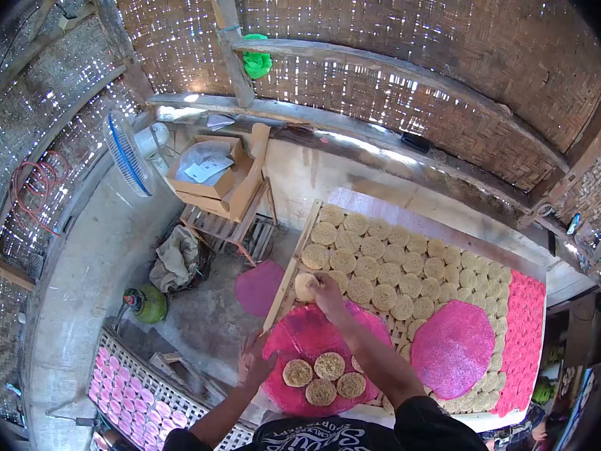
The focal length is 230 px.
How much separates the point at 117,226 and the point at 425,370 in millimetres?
1517

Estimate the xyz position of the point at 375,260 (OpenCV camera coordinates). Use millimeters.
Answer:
(232, 109, 681)

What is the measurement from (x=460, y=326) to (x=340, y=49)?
90.8 centimetres

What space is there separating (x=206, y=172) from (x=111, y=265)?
82.9 cm

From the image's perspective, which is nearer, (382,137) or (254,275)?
(382,137)

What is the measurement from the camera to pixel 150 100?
84.9 cm

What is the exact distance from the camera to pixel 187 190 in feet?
2.898

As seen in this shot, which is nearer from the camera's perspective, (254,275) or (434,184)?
(434,184)

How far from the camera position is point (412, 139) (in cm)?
72.0

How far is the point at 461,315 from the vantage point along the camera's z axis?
565 mm

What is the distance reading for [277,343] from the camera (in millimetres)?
559

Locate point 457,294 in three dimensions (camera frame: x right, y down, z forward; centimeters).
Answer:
(51.5, 22.8, 60.4)

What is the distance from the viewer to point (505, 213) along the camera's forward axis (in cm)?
67.8

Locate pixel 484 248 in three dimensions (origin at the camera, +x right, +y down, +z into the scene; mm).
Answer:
(713, 91, 680)

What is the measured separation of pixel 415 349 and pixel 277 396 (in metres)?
0.407

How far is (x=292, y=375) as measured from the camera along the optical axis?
1.669ft

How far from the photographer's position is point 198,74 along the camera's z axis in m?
0.763

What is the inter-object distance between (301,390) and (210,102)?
109.4 centimetres

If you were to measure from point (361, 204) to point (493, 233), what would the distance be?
641mm

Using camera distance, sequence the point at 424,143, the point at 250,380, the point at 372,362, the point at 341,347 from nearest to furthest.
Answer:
the point at 372,362
the point at 250,380
the point at 341,347
the point at 424,143

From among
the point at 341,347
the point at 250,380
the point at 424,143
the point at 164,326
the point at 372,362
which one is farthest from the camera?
the point at 164,326

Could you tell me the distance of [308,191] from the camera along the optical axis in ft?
3.608

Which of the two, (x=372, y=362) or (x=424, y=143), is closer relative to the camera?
(x=372, y=362)
